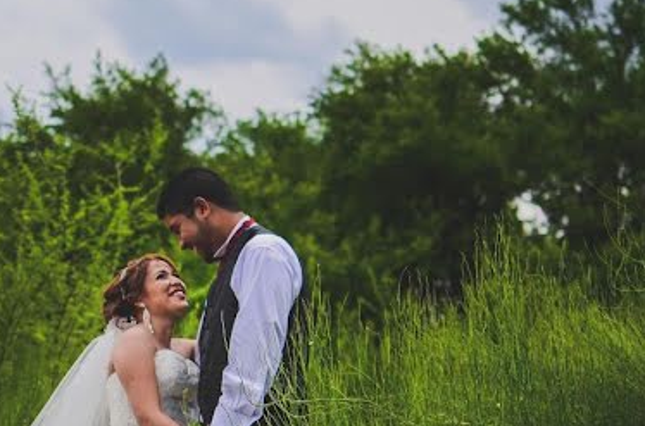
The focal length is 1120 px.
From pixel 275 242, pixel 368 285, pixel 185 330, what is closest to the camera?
pixel 275 242

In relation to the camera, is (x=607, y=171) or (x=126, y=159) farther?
(x=607, y=171)

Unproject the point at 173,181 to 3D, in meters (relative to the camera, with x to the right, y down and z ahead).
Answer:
(-0.68, -0.14, 5.12)

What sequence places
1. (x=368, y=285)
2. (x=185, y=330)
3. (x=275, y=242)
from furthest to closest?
(x=368, y=285) → (x=185, y=330) → (x=275, y=242)

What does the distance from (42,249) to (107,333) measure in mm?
5446

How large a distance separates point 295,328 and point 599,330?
1.26 m

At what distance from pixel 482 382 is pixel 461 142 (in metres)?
18.8

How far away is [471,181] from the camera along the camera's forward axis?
2343 cm

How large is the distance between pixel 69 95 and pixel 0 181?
13.2m

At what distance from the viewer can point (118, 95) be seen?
25.0 metres

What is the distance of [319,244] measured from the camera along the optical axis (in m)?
22.1

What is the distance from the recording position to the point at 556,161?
23085 mm

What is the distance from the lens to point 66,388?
5305 mm

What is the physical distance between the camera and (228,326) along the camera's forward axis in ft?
15.9

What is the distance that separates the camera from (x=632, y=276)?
5.33 metres

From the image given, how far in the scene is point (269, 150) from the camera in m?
27.2

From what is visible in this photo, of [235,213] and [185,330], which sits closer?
[235,213]

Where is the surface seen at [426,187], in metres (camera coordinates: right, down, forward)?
(2.07, -0.54, 23.40)

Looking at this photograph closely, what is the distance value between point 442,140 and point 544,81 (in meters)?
3.60

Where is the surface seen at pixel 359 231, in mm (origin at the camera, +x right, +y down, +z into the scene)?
(697, 362, 22561)

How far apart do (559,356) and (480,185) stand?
62.5 ft

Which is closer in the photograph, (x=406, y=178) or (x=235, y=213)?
(x=235, y=213)

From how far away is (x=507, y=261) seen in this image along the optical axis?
524 centimetres
